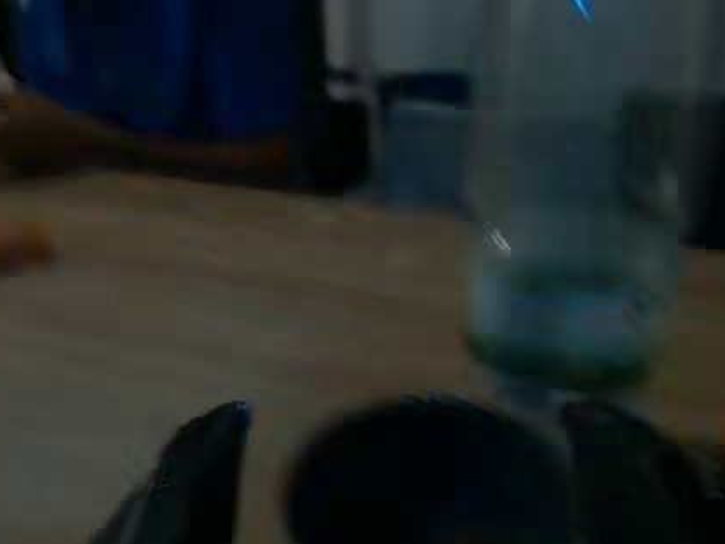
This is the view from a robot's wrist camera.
From the lens, the surface at (168, 328) is about 0.438 m away.
The estimated depth of the surface at (537, 319) from the camera is 0.254 m.
Comparing the surface at (210, 459) and the surface at (661, 225), the smaller distance from the camera belongs to the surface at (210, 459).
The scene depth at the surface at (628, 452) is 0.089 m.
Between the surface at (539, 307) and the surface at (203, 21), the one that lies farther from the camera is the surface at (203, 21).
In the real scene, the surface at (210, 459) and the surface at (661, 225) are separated by 0.197 m, point to point.
